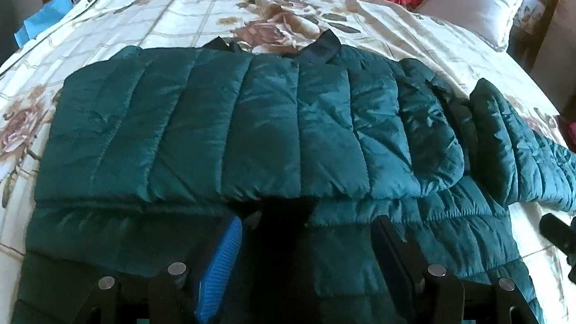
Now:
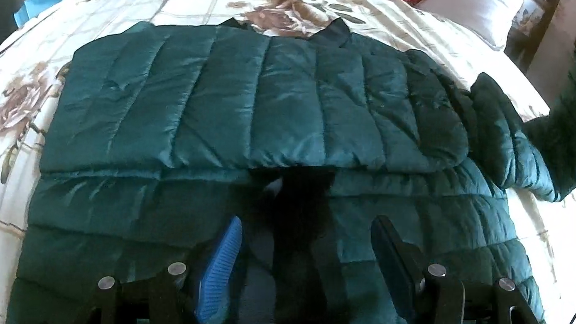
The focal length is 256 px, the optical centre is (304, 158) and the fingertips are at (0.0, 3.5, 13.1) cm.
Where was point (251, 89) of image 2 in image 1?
[224, 118]
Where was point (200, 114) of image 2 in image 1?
[174, 147]
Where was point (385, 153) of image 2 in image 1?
[370, 179]
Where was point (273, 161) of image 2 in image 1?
[245, 195]
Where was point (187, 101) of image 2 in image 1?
[163, 133]
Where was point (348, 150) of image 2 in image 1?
[327, 180]
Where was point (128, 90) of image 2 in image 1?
[110, 122]
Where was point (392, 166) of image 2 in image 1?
[377, 193]
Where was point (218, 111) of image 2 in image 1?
[191, 144]
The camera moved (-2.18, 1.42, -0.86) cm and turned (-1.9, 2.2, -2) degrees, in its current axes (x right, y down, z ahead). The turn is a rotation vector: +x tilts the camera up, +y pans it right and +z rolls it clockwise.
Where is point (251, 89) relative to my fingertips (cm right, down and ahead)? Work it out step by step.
In image 1: (224, 118)
Lens distortion: small
Without the rotation = (224, 118) rotated by (1.9, -2.2, 2) degrees = (214, 106)
Shift in x = 214 - 251 = -37 px
Pixels from centre = 214 - 304 = -90 px
Depth = (focal length * move right - pixels from centre * move ahead) / shift = (256 * (-2.18) - (-90) * (-0.86)) / (-37) = (-558.08 - 77.4) / (-37) = -635.48 / (-37) = 17.2 cm
Right of the camera ≈ -3.8 cm
Down from the camera ≈ -4.9 cm
From the fingertips = (right, down, depth) - fingertips = (-3.8, -4.9, 17.2) - (0.0, 3.5, 13.1) = (-3.8, -8.4, 4.1) cm
Between the fingers? no
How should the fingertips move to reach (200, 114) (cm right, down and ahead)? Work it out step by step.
In image 1: (174, 147)
Lens distortion: too large to triangulate
Depth by eye ≈ 16.1 cm
Right of the camera ≈ -7.0 cm
Down from the camera ≈ -3.0 cm
From the fingertips = (right, down, depth) - fingertips = (-7.0, -3.0, 16.1) - (0.0, 3.5, 13.1) = (-7.0, -6.5, 3.0) cm
Between the fingers? no
